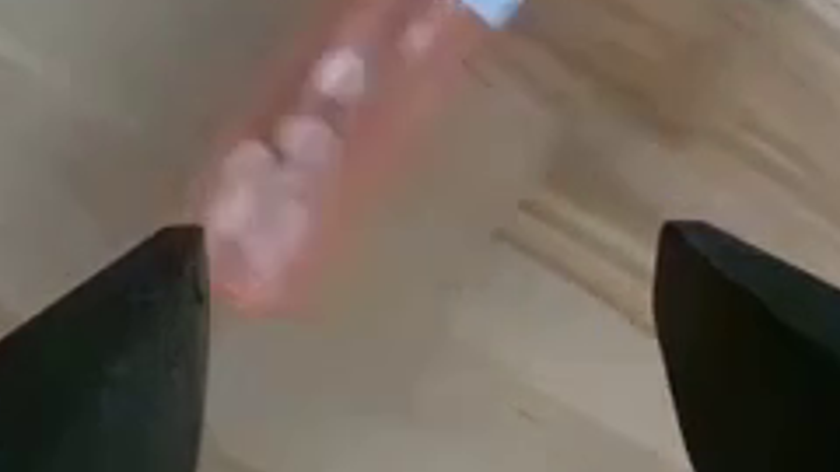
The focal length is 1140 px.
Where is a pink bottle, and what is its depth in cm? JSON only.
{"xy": [341, 110], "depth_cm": 18.6}
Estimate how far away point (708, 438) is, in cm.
9.4
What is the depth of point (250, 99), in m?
0.186
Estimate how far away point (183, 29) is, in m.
0.185
